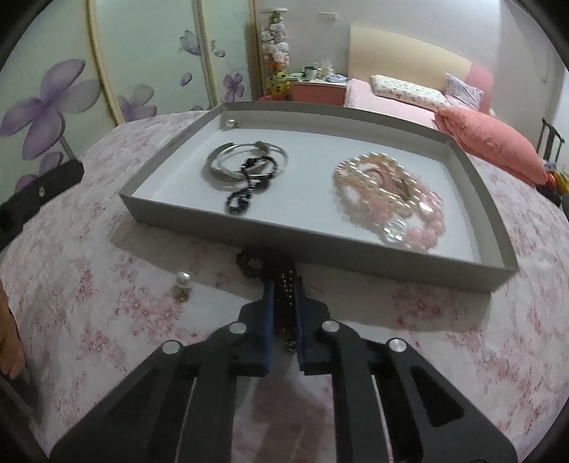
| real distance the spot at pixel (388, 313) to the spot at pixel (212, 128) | 291 millimeters |
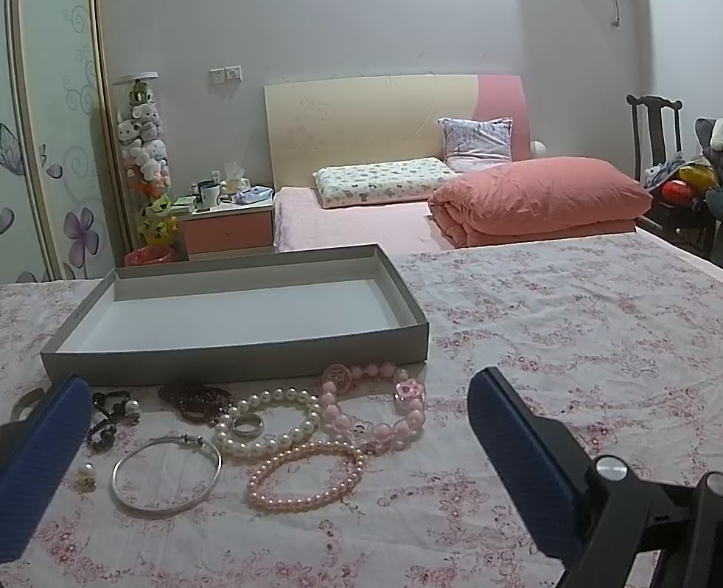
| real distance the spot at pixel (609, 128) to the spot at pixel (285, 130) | 2133 millimeters |
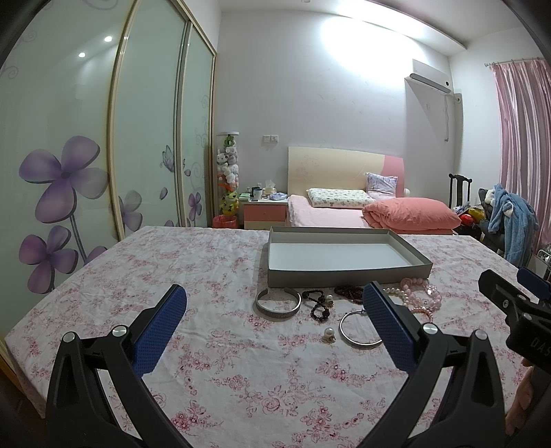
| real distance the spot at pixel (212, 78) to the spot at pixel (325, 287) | 2592 millimeters |
